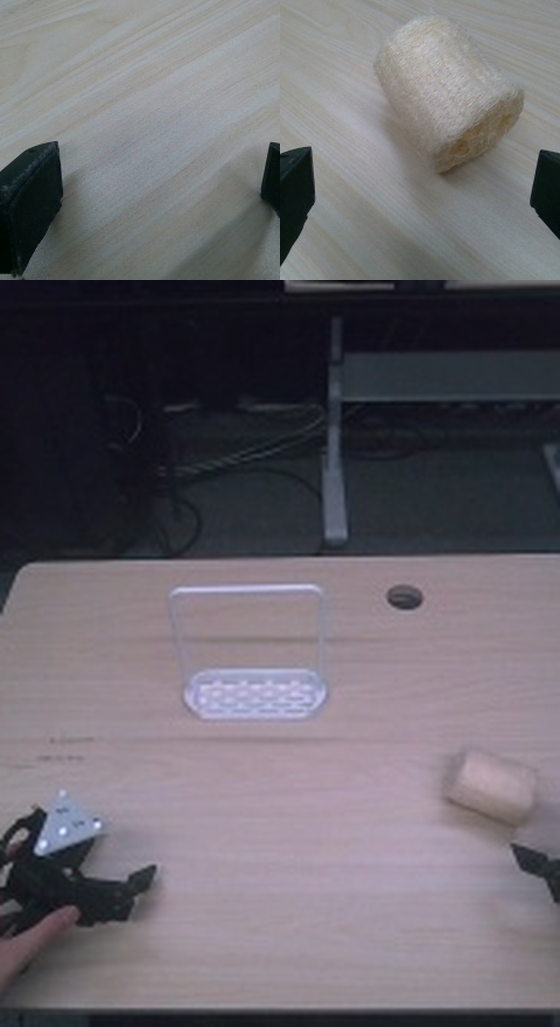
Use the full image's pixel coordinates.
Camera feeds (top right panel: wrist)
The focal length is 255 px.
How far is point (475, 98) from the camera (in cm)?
11.2
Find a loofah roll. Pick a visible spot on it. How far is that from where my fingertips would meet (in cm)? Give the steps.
Where the fingertips would meet: at (417, 154), depth ≈ 11.2 cm
Loofah roll: at (448, 113), depth ≈ 11.6 cm
Ahead = object depth − fingertip depth = 11.6 − 11.2 = 0.4 cm
Right of the fingertips ≈ 1.5 cm
Down from the fingertips ≈ -1.8 cm
Distance = √(ahead² + right² + down²) = √(0.4² + 1.5² + (-1.8)²) = 2.4 cm
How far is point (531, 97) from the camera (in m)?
0.192
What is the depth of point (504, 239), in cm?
13.7
